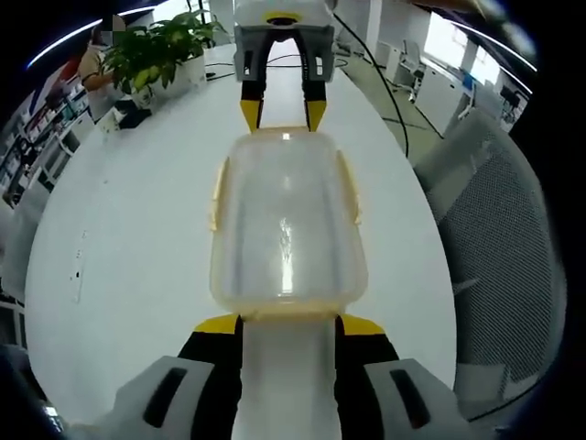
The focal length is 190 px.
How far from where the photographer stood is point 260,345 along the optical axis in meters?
0.16

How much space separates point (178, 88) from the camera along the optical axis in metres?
0.41

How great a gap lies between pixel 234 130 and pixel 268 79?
28.6 cm

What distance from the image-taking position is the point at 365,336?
0.262ft

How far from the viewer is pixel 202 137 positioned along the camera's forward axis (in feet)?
1.00

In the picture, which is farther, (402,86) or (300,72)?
(402,86)

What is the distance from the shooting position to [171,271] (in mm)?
191

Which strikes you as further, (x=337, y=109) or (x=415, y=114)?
(x=415, y=114)

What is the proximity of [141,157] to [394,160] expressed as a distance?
481 mm

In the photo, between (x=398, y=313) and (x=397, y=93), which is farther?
(x=397, y=93)

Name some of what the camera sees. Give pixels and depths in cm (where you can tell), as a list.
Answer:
- potted plant (159, 55)
- white table (136, 229): 21.6 cm
- clear plastic food container (287, 224)

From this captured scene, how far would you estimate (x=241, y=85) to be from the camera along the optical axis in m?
0.42

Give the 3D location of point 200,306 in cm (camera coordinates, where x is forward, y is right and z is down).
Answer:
(17.4, -9.3, 8.3)

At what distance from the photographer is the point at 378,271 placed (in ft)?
0.63

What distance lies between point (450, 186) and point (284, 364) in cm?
33.0

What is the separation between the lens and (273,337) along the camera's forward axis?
16.3cm

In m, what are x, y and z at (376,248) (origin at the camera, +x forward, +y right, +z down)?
(0.205, 0.098, 0.026)

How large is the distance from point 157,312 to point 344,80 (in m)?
0.69
